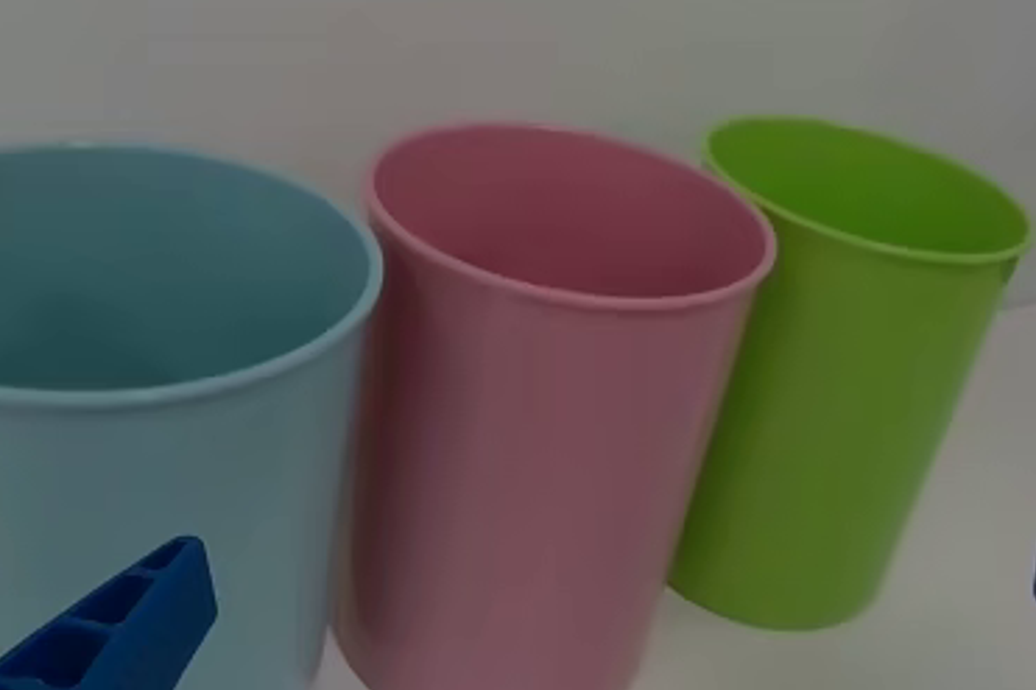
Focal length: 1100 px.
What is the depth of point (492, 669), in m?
0.446
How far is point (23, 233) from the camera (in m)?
0.391
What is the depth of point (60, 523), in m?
0.287
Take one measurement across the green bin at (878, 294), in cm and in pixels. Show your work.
True size ≈ 25.9 cm
Edge pixels: (832, 621), (873, 136)
Size in the image = √((873 − 832)² + (621 − 136)²) = 487 px
